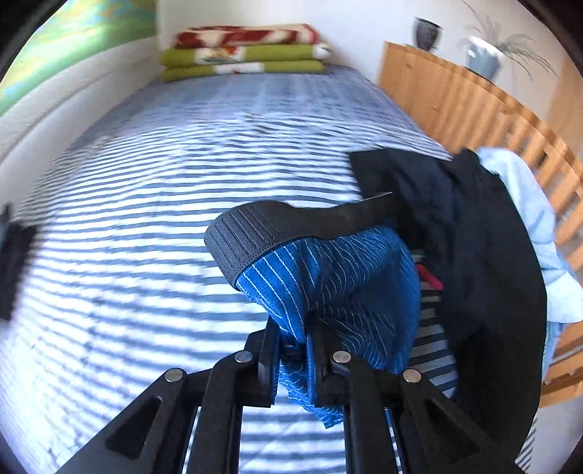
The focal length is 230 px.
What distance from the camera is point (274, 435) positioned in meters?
0.154

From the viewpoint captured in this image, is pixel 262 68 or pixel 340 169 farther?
pixel 262 68

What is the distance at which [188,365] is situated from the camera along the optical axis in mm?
191

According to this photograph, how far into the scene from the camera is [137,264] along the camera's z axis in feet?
0.845

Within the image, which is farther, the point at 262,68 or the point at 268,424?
the point at 262,68

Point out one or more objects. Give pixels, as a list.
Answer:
- black garment (486, 256)
- slatted wooden rail (475, 108)

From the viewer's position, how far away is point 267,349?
7.9cm

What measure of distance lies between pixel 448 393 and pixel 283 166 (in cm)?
41.6

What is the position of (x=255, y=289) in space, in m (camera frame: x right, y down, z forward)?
(-0.015, 0.022, 0.095)

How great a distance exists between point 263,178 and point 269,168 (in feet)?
0.091

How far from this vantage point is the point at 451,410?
4.0 cm

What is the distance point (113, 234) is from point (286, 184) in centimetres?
29.6

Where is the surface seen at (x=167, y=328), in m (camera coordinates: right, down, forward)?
(-0.140, 0.100, 0.212)

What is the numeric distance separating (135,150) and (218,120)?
229 millimetres

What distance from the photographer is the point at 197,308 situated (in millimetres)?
230

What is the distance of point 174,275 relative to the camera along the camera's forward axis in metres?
0.252

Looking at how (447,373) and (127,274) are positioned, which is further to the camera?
(127,274)

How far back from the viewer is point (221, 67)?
34.22 inches
